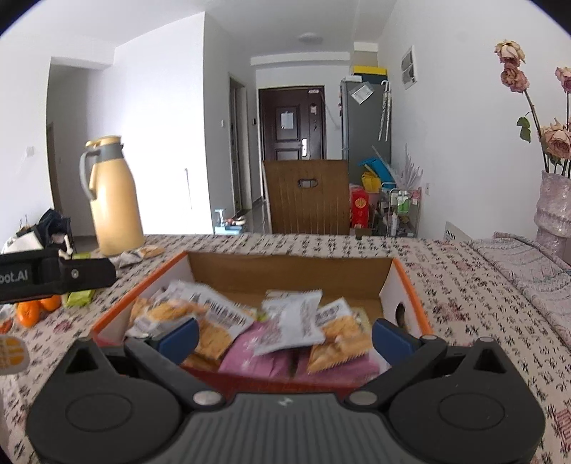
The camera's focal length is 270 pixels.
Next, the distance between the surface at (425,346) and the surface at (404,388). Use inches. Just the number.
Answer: 1.0
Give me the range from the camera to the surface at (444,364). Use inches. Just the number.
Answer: 2.9
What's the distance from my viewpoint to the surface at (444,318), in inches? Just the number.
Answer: 12.9
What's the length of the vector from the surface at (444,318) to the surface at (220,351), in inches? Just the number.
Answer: 12.0
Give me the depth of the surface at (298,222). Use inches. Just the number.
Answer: 47.2
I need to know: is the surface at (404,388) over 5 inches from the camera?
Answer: No
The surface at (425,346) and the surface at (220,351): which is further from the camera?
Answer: surface at (220,351)
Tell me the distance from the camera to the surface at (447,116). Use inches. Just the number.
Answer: 47.7
